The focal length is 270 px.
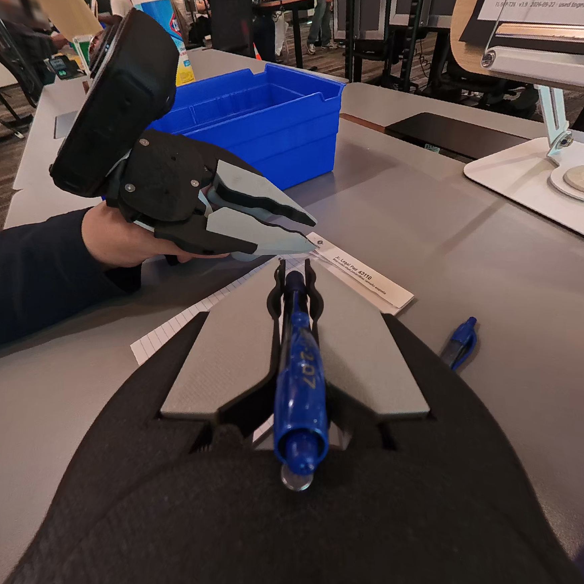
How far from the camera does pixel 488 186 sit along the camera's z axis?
1.013 ft

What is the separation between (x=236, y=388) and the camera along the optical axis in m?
0.070

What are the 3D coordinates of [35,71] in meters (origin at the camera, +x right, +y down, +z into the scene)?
(-2.050, -1.765, 2.157)

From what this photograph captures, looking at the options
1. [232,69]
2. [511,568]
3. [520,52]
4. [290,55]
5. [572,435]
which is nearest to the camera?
[511,568]

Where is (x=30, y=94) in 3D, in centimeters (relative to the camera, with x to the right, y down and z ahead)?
(-276.0, -208.4, 285.0)

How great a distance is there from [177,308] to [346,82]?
720 mm

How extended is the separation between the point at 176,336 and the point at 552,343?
0.244 metres

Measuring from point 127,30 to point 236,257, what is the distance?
0.164m

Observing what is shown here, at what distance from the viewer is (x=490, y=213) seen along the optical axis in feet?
0.929

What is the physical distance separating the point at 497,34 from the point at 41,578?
1.310 feet

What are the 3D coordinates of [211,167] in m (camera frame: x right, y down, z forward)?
(-0.064, -0.099, 0.214)

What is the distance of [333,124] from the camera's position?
32.9cm

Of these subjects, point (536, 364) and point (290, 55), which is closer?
point (536, 364)

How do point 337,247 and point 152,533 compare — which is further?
point 337,247

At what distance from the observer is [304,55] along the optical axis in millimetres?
4433

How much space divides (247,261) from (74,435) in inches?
7.17

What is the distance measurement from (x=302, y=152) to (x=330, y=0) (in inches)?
201.31

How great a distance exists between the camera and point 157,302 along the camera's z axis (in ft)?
0.860

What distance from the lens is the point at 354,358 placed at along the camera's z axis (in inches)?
3.07

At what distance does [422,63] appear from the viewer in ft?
9.078

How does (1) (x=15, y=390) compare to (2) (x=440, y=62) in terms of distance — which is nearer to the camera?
(1) (x=15, y=390)

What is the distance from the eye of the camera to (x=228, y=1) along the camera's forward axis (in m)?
1.785

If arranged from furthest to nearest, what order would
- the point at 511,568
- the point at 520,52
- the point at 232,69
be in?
the point at 232,69, the point at 520,52, the point at 511,568
